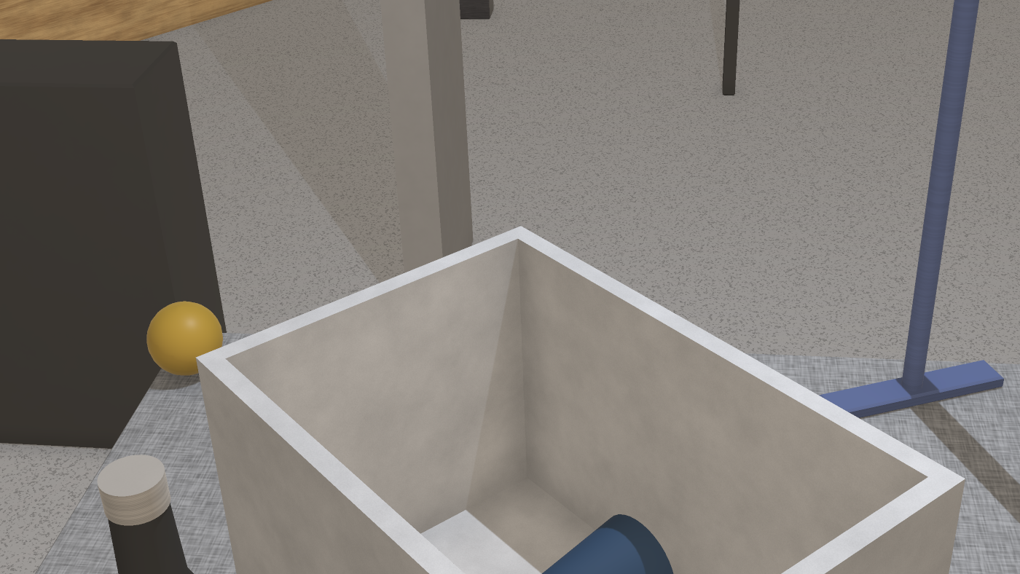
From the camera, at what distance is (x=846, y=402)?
1125 millimetres

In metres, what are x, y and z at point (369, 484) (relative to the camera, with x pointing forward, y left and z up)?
(0.962, 0.100, -0.142)

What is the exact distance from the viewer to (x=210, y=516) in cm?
104.7

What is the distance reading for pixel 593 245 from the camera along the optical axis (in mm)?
2812

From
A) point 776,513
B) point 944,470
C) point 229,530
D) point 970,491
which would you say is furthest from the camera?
point 970,491

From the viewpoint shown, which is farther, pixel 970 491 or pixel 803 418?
pixel 970 491

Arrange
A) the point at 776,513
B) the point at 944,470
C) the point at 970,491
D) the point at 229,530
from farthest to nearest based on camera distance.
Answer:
1. the point at 970,491
2. the point at 229,530
3. the point at 776,513
4. the point at 944,470

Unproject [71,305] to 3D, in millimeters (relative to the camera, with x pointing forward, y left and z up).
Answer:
(2121, 693, -29)

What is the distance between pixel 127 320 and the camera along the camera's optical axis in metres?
2.122

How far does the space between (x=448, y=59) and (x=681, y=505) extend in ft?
5.536

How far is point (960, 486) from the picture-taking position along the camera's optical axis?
0.713m

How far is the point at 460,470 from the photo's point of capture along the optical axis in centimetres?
101.7

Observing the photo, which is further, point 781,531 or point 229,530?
point 229,530

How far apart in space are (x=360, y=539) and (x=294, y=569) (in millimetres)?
124

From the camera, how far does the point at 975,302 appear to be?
2.567 metres

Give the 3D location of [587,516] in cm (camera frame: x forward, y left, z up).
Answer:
(101.5, -5.9, -17.3)

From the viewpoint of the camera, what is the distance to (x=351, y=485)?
28.62 inches

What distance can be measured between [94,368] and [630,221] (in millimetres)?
1209

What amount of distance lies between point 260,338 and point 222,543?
0.237 meters

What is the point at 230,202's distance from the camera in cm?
304.8

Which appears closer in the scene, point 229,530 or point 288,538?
point 288,538

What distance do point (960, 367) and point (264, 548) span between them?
2.073 feet

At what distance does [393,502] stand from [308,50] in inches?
119.48
